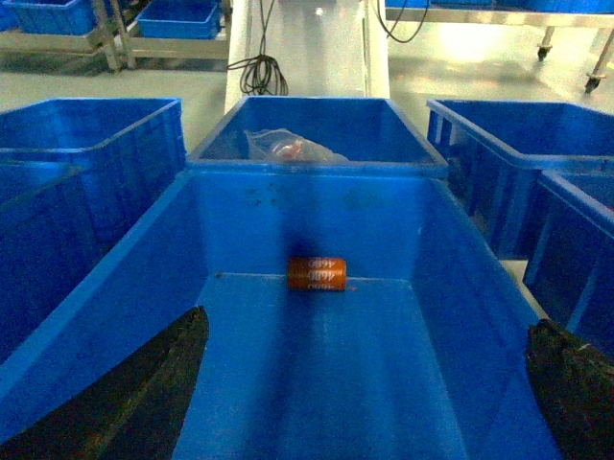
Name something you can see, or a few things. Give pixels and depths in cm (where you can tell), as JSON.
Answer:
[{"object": "cap", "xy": [318, 273], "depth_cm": 50.6}, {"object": "clear plastic bag", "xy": [288, 146]}]

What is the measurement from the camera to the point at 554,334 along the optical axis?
0.291ft

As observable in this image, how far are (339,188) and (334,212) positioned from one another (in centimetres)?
3.4

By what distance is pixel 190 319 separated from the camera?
0.302 feet

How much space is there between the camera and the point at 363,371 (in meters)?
0.42

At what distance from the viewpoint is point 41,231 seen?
1.456 feet

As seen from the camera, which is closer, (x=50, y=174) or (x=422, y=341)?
(x=422, y=341)

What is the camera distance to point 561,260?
0.47m

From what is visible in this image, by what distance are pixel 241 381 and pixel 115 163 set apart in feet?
1.34

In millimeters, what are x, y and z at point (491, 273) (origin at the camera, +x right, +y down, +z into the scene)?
(146, 29, 307)

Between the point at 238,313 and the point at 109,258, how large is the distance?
20.8 centimetres

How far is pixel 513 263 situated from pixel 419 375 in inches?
11.68

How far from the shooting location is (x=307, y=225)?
0.52 meters

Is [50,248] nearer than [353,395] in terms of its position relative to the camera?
No

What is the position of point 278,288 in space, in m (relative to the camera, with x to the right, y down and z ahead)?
(-0.044, 0.071, 0.528)

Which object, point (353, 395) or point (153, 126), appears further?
point (153, 126)

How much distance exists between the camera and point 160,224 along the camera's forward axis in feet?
1.26

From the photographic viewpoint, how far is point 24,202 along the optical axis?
16.31 inches
